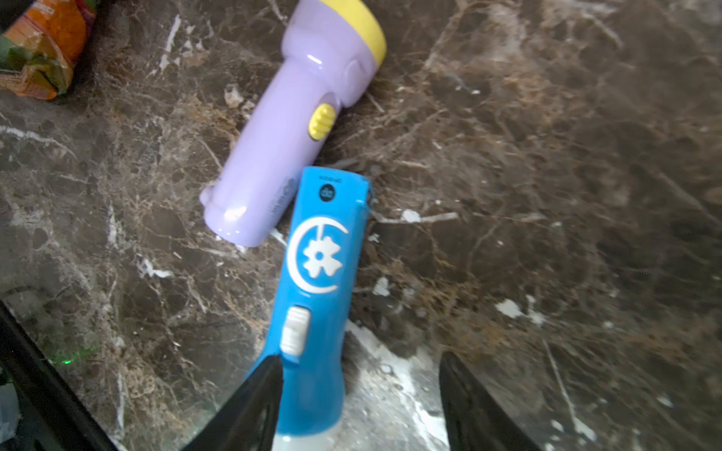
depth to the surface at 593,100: 4.8in
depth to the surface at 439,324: 5.2in
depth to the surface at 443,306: 5.2in
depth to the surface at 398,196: 5.5in
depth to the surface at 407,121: 5.6in
